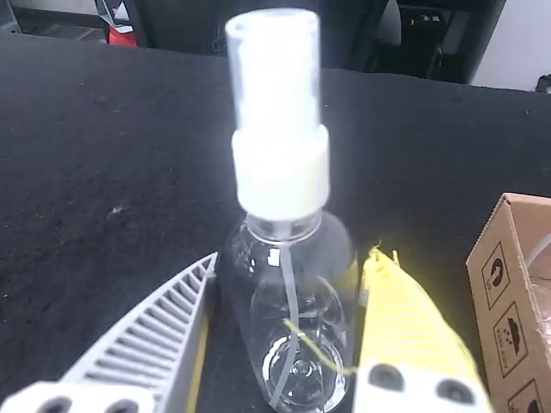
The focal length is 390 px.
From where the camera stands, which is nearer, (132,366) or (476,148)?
(132,366)

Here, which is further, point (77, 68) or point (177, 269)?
point (77, 68)

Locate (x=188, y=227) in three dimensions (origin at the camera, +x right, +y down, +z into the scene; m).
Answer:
(-0.050, 0.017, 0.254)

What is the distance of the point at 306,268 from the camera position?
105 mm

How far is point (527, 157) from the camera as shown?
316mm

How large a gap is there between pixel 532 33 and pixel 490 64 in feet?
0.542

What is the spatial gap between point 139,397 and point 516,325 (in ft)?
0.499

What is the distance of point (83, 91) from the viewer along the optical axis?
37.8cm

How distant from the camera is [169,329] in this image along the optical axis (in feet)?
0.301

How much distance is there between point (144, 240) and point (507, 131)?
0.314 m

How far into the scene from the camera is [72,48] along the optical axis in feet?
1.487

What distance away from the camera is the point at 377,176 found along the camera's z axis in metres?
0.293

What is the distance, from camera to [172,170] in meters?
0.295

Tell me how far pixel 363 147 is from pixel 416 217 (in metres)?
0.082

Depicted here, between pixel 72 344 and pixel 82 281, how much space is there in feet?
0.125

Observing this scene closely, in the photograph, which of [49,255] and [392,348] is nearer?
[392,348]

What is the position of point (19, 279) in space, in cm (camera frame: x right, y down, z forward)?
(-13.8, 4.4, 22.2)

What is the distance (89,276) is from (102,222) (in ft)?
0.144

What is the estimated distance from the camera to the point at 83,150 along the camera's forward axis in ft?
1.024

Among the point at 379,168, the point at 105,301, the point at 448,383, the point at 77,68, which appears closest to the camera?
the point at 448,383

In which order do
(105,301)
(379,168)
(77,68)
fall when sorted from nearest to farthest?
(105,301) → (379,168) → (77,68)

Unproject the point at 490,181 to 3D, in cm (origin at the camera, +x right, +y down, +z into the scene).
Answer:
(16.9, -1.5, 29.4)

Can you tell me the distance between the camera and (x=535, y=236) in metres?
0.191
